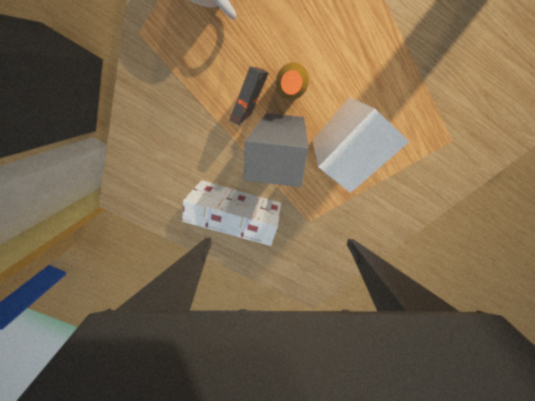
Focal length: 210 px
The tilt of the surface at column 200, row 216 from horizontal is 0°.
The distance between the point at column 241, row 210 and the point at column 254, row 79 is 26.3 centimeters.
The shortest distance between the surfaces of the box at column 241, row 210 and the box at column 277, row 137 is 14.7 centimeters.
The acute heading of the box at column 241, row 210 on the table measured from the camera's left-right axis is 14°.
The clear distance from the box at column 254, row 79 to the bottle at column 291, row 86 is 2.2 centimeters.
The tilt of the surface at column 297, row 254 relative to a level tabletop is 0°.
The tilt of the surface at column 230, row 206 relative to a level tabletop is 90°.
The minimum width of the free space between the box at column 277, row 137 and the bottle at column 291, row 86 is 3.6 centimeters.
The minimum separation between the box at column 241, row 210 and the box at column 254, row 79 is 18.9 centimeters.
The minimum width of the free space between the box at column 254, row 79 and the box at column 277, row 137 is 2.7 centimeters.
